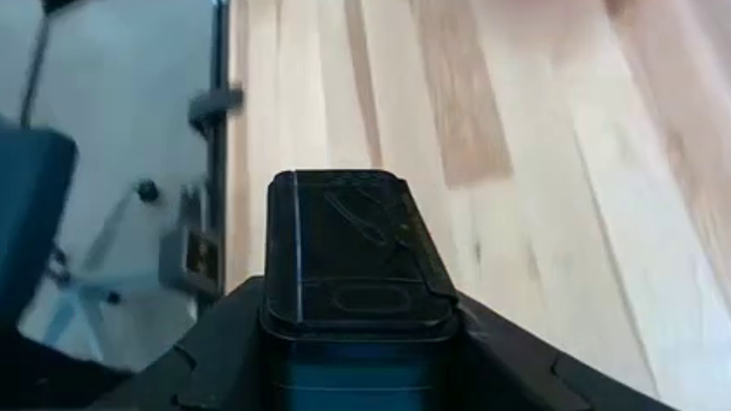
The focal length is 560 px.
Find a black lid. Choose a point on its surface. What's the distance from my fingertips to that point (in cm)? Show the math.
Where the fingertips would meet: pixel (352, 304), depth: about 10.9 cm
Black lid: pixel (360, 289), depth: about 8.8 cm
Ahead = object depth - fingertip depth = 8.8 - 10.9 = -2.1 cm
Right of the fingertips: about -0.1 cm
Down from the fingertips: about -0.6 cm
Total distance = sqrt(ahead^2 + right^2 + down^2) = sqrt((-2.1)^2 + (-0.1)^2 + (-0.6)^2) = 2.2 cm
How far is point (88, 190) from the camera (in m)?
1.891
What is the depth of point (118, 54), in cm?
215.3
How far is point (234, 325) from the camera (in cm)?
8.2
